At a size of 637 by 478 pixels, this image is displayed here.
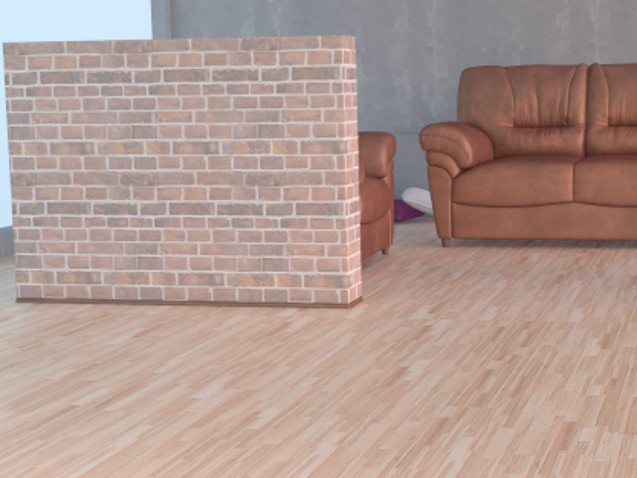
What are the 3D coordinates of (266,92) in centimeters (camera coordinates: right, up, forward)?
(-20, 57, 531)

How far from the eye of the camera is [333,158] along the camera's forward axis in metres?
5.26

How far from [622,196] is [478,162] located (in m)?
0.82

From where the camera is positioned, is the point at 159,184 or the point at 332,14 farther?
the point at 332,14

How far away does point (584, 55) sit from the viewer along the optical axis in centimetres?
851

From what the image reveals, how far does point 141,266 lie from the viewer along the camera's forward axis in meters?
5.54

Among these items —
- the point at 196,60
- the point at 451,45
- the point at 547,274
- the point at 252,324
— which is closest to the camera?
the point at 252,324

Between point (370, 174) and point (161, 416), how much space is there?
3.24m

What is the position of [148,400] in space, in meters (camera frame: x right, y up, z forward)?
(-0.47, -0.46, 3.87)

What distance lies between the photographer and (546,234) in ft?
22.8

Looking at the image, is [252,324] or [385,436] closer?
[385,436]

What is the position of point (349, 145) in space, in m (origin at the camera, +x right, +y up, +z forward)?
(0.12, 0.36, 5.30)

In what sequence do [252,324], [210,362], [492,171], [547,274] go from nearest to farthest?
[210,362]
[252,324]
[547,274]
[492,171]

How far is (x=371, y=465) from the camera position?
3.13 m

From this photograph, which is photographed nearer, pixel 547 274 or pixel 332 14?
pixel 547 274

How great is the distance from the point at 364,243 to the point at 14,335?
192cm

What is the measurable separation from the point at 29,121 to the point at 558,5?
13.4 feet

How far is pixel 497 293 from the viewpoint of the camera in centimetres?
556

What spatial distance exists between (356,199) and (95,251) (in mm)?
1084

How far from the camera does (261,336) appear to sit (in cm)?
478

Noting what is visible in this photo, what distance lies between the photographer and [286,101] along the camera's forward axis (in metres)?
5.29

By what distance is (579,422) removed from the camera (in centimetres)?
344

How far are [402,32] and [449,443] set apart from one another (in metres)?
5.84
